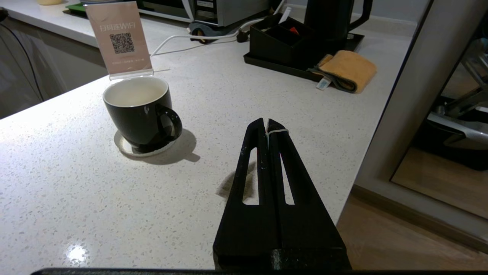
<question>If I add a logo on one half, which half keeps it off the cup, right or left?</question>
<answer>Right</answer>
<question>If a background remover erased everything farther away than the nearer of the cup and the black kettle, would the cup survive?</question>
<answer>Yes</answer>
<question>Scanning the image left to right, which of the cup or the black kettle would the arm reach last?</question>
<answer>The black kettle</answer>
<question>Trimming the image upward from its lower edge, which of the black kettle or the cup is the last to be trimmed off?</question>
<answer>The black kettle</answer>
